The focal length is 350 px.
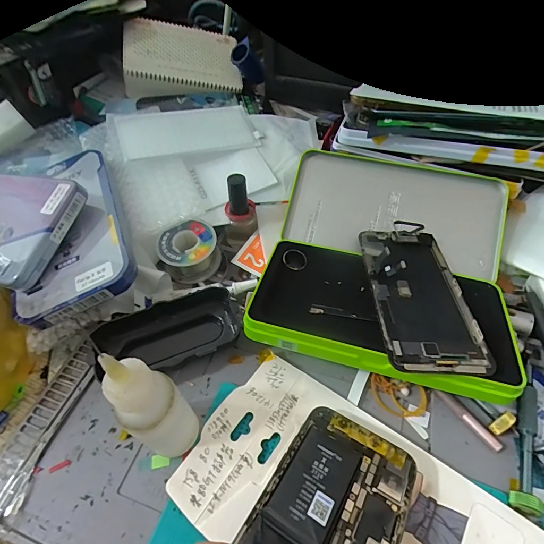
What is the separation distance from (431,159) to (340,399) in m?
0.238

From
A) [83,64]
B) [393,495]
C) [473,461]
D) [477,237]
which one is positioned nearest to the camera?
[393,495]

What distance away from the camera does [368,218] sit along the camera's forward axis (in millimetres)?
329

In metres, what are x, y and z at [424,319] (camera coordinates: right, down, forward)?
(0.109, 0.034, 0.247)

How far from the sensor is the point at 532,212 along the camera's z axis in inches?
12.81

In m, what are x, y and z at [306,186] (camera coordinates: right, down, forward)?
(0.034, -0.085, 0.341)

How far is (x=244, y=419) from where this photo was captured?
24.3 centimetres

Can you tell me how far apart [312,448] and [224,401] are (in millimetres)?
72

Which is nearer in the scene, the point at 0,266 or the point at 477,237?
the point at 0,266

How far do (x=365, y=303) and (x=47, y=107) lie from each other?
1.472 feet

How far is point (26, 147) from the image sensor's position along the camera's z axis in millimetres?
419

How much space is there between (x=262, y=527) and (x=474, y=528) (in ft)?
0.427

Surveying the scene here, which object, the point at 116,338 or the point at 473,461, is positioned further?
the point at 116,338

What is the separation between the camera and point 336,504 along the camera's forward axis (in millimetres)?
184

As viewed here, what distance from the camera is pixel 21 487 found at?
22.4cm

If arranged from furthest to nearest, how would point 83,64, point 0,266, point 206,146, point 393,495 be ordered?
point 83,64
point 206,146
point 0,266
point 393,495

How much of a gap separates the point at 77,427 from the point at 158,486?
0.073 meters

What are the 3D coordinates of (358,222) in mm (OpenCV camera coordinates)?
(82, -47, 329)

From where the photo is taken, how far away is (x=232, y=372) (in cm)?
27.2

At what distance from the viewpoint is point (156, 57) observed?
422 mm

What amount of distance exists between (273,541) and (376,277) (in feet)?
0.600

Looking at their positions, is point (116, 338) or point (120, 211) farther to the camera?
point (120, 211)

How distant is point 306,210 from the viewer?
0.336 m
